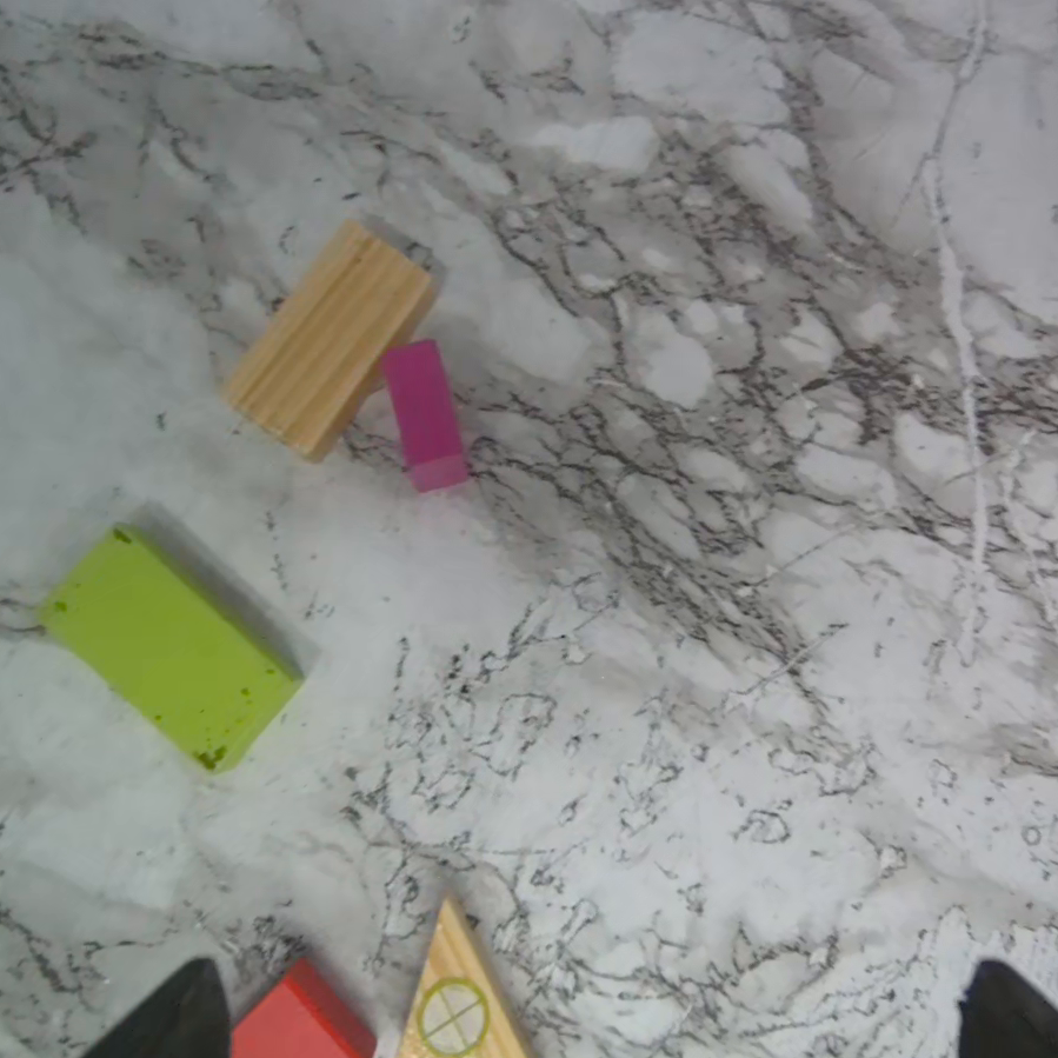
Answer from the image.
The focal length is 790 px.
If you cut the picture in two and binned the half with the lime-green slab at (170,646), which half, left or right, did you bin?
a: right
b: left
Answer: b
To grab the pink block at (423,414) from the side while staying clear of the lime-green slab at (170,646), approach from its right or left side, camera's view?
a: left
b: right
Answer: b
Counting pixel rows from the top of the image, which of the tan slab at (331,338) or the lime-green slab at (170,646) has the lower row index?
a: the lime-green slab
b: the tan slab
Answer: b
